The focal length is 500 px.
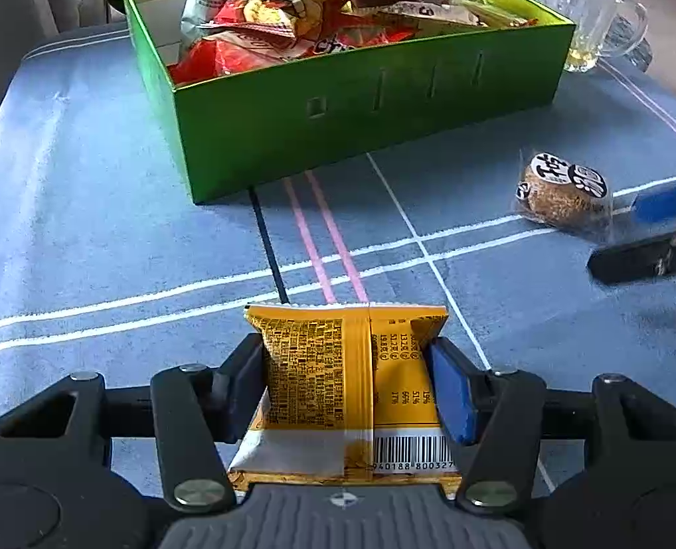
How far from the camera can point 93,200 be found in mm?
247

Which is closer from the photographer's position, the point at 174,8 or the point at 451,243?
the point at 451,243

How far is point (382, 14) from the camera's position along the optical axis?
0.27 metres

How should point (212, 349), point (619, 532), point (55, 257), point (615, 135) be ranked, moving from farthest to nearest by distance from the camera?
point (615, 135) → point (55, 257) → point (212, 349) → point (619, 532)

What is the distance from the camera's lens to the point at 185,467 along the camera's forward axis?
6.9 centimetres

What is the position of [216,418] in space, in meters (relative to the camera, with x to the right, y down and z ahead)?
(-0.025, 0.030, 0.099)

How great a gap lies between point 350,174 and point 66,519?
0.24 meters

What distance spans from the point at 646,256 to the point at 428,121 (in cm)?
16.4

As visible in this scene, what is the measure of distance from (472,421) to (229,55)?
0.744 ft

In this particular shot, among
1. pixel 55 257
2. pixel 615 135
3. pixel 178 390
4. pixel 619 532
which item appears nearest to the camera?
pixel 619 532

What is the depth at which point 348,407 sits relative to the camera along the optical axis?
13.4 centimetres

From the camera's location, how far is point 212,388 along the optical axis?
4.09 inches

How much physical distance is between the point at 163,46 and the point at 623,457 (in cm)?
41.2

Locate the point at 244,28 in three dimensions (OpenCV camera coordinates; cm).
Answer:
(-5.7, -14.6, 27.0)

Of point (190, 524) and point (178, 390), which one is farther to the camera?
point (178, 390)

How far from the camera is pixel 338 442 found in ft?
0.43

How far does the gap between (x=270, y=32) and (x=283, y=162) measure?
77mm

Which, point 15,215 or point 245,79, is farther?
point 15,215

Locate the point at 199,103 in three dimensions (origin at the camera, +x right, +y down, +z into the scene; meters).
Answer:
(-0.062, -0.076, 0.208)

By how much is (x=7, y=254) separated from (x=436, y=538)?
25.0 centimetres

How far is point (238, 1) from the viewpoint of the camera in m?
0.27

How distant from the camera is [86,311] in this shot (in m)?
0.20

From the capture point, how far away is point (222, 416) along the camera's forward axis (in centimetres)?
10.0
